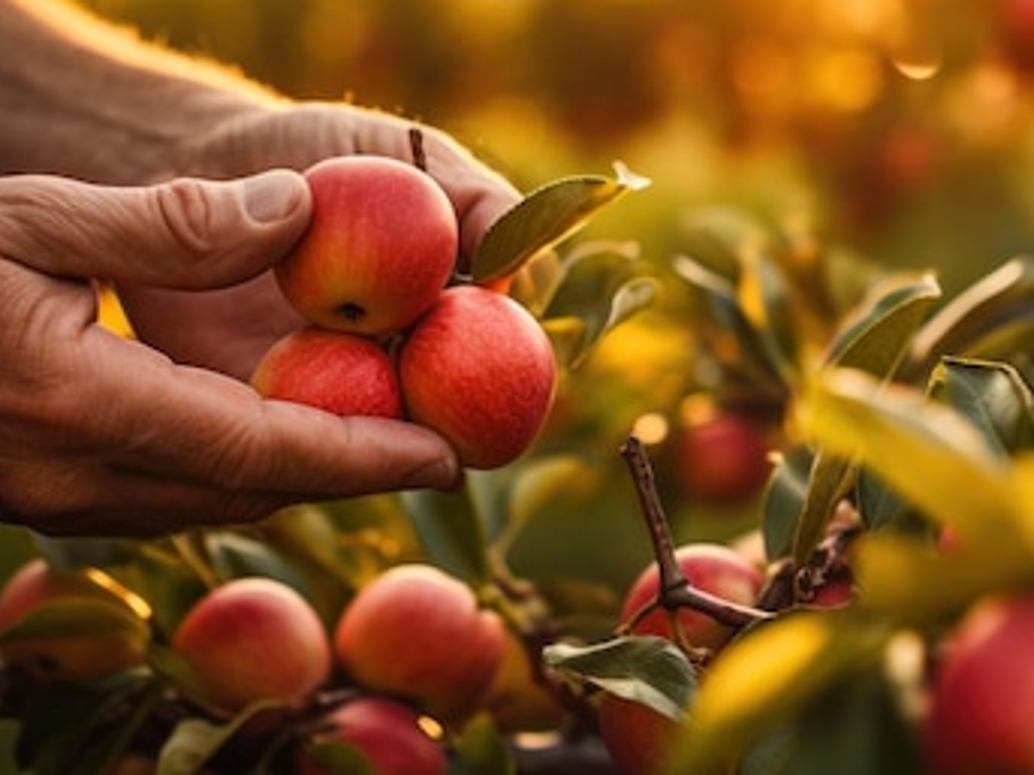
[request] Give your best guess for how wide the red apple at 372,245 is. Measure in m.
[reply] 0.049 m
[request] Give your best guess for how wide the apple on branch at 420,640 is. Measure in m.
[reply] 0.047 m
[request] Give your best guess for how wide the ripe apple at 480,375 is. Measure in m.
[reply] 0.049 m
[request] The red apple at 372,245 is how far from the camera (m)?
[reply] 0.722 m
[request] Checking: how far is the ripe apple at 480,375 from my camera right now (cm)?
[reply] 72.4 cm
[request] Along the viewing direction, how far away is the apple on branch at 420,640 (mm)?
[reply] 775 mm
